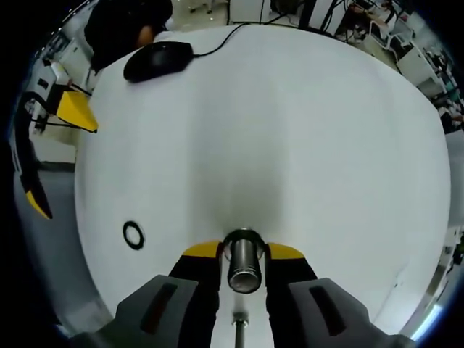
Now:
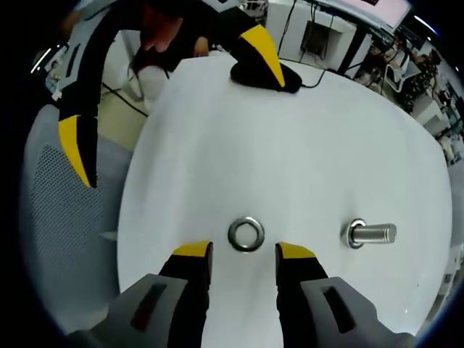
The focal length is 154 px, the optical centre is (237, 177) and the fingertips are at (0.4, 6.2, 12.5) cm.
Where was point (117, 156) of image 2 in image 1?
[62, 182]
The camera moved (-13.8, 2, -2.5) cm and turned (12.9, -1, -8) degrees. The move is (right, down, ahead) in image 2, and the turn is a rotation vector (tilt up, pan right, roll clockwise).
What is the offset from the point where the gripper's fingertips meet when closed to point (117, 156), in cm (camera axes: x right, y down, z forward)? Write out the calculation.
Same point in image 1: (62, 182)
Lens distortion: too large to triangulate
Estimated depth ≈ 16.1 cm
Right of the camera ≈ -16.2 cm
Down from the camera ≈ -2.8 cm
Offset = (right, down, depth) - fingertips = (-16.2, -2.8, 16.1) - (0.4, 6.2, 12.5) = (-16.6, -9.0, 3.6) cm
If I closed now, would that point be between the fingertips? no
